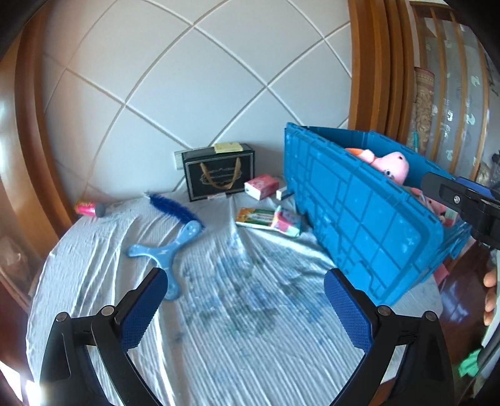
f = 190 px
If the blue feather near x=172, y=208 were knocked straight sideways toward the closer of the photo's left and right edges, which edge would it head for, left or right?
Left
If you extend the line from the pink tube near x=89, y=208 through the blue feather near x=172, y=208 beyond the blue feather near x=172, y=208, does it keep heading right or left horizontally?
Right
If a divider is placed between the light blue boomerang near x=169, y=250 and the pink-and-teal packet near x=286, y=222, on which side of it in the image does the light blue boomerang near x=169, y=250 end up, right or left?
Left
